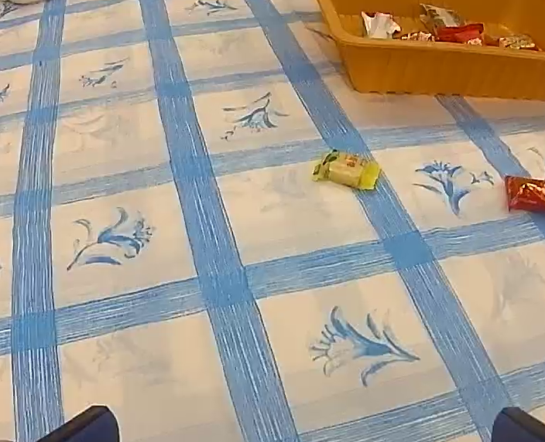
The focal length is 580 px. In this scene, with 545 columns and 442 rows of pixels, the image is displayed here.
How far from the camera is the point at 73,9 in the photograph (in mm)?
625

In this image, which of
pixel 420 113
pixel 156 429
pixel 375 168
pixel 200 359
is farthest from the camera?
pixel 420 113

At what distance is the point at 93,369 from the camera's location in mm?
299

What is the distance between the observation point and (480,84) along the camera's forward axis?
48.9cm

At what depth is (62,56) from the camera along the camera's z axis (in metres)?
0.54

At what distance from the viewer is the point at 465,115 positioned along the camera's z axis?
1.575 ft

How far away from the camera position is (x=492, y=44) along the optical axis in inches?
21.42

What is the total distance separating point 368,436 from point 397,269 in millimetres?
116

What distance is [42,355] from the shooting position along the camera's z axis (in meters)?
0.30

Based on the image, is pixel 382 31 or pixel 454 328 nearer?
pixel 454 328

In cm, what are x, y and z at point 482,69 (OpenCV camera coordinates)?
(18.1, -13.5, 46.9)

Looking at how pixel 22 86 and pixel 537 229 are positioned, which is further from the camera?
pixel 22 86

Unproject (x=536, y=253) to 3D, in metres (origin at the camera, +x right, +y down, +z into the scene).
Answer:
(0.181, 0.020, 0.367)

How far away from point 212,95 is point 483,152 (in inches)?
9.12

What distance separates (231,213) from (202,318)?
87 mm

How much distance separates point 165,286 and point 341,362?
11.4cm

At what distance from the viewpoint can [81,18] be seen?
60.3cm

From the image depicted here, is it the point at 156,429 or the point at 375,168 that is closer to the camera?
the point at 156,429

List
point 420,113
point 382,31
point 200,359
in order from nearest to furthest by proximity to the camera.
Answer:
point 200,359 → point 420,113 → point 382,31

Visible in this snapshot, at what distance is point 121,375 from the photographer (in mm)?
297

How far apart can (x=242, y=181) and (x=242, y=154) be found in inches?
1.21

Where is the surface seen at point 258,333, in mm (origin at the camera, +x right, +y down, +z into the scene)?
(-8, 63, 319)

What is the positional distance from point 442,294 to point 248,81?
0.27 m
